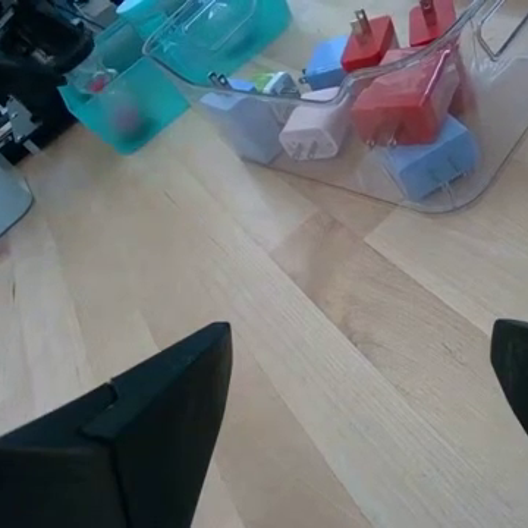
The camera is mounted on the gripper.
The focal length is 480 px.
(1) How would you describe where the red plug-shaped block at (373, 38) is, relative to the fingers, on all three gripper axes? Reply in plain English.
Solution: Estimate: 2.1 cm right, 8.2 cm up and 24.0 cm forward.
